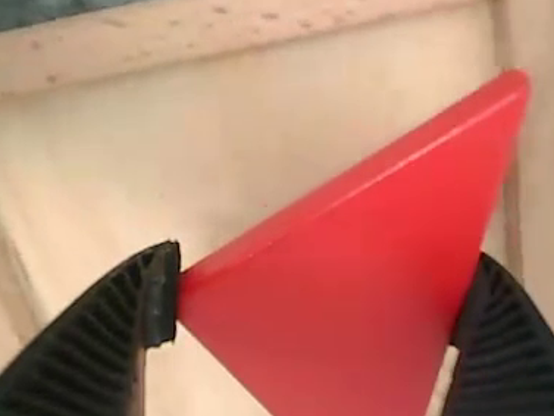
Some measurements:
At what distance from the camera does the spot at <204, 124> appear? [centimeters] 13.0 centimeters
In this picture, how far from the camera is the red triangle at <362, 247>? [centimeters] 10.9 centimeters
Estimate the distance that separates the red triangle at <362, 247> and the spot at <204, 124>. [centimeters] 4.2 centimeters
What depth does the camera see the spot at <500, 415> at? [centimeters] 8.9 centimeters
